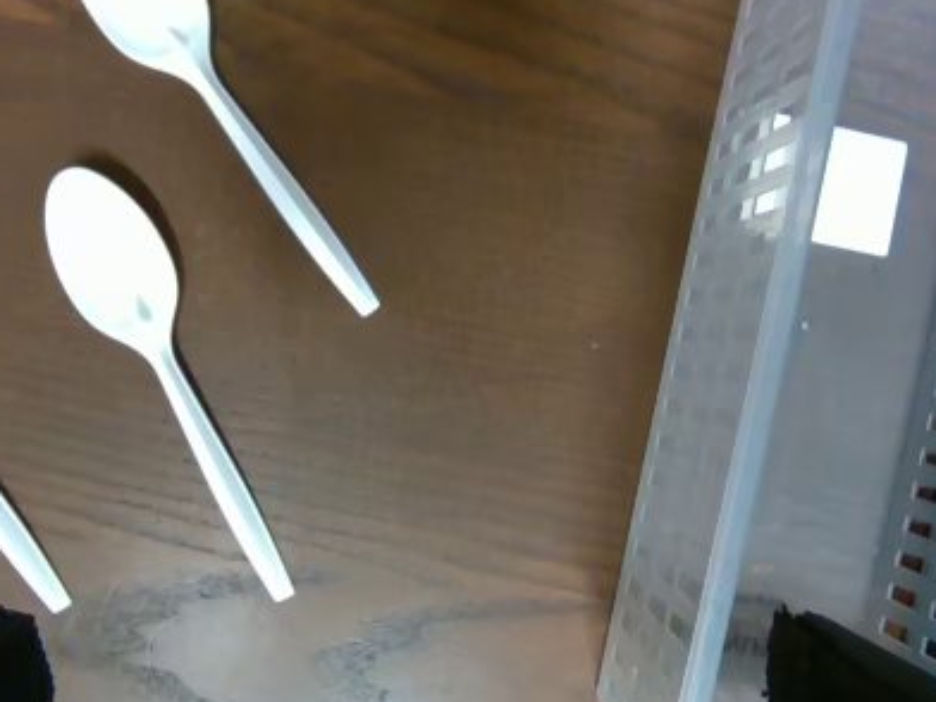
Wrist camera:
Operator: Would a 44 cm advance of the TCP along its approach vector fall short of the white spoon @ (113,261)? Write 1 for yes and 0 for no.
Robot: 0
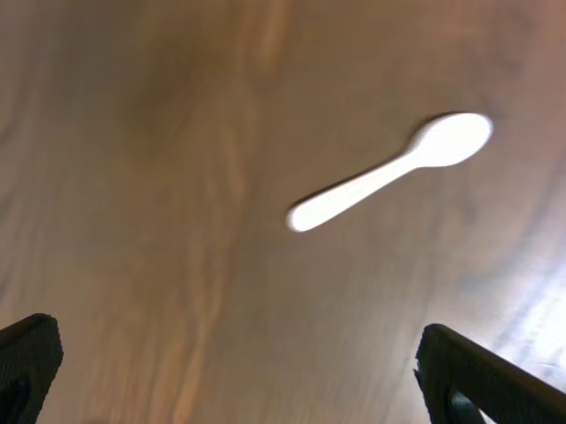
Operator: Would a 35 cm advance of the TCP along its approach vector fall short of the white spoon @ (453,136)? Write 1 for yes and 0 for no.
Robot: 0
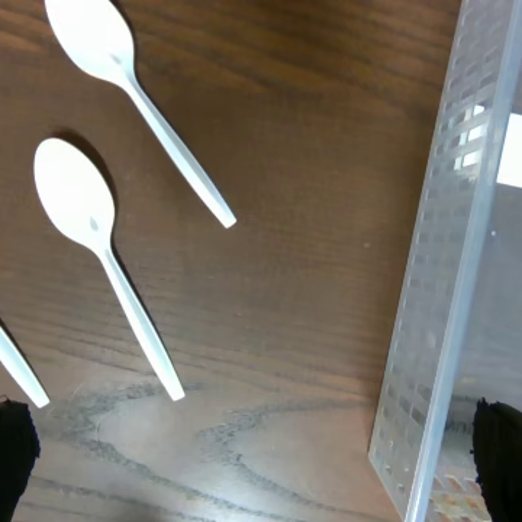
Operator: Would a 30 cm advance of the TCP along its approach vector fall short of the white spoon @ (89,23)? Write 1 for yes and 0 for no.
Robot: 0
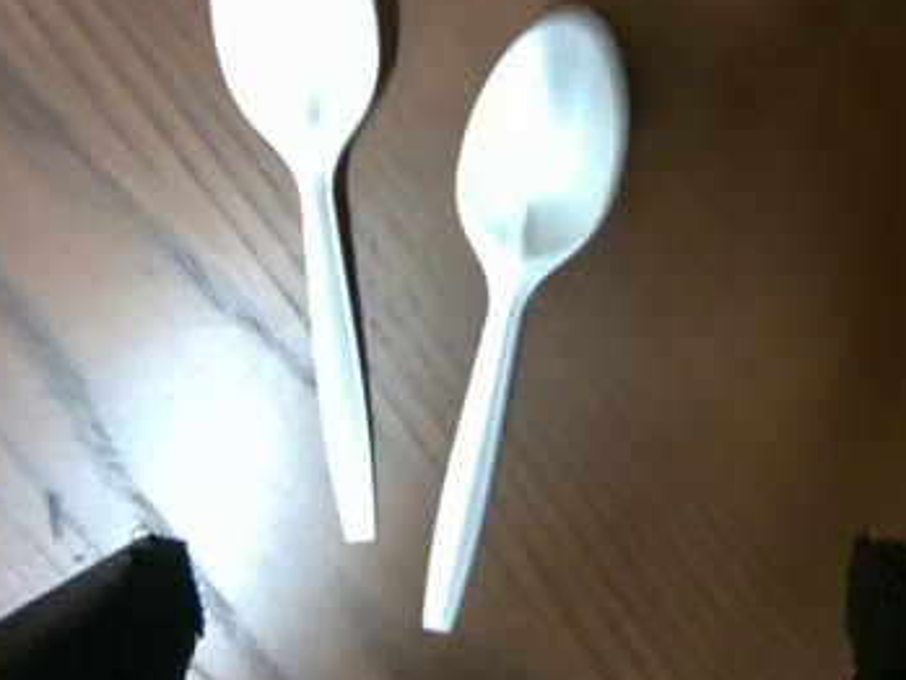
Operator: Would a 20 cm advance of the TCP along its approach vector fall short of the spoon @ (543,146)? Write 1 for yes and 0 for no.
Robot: 0
